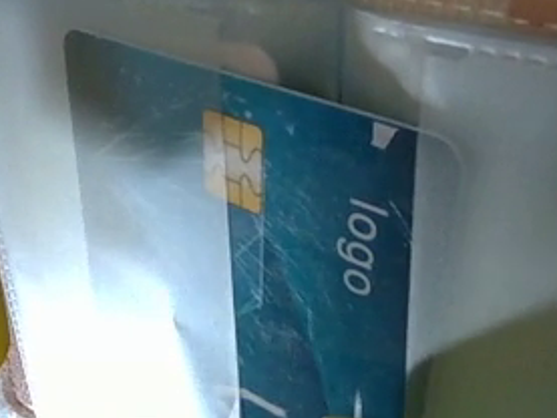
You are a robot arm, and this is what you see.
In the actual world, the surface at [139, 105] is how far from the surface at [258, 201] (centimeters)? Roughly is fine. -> 2 centimeters
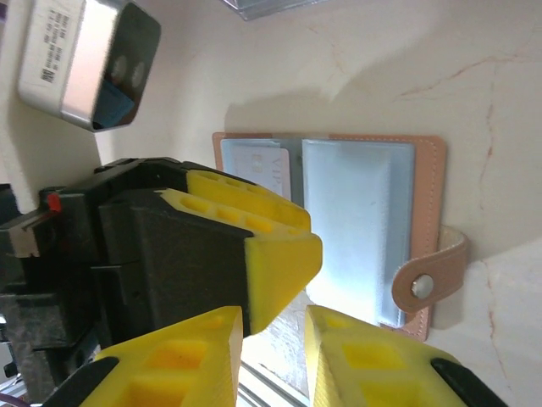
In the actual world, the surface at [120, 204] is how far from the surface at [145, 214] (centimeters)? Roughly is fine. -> 1 centimeter
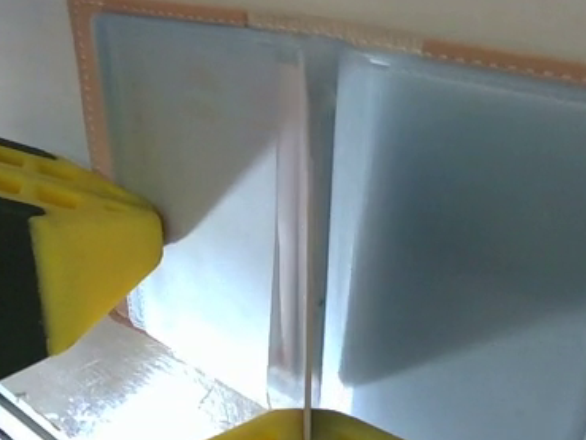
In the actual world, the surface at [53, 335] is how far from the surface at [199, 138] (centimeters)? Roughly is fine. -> 6 centimeters
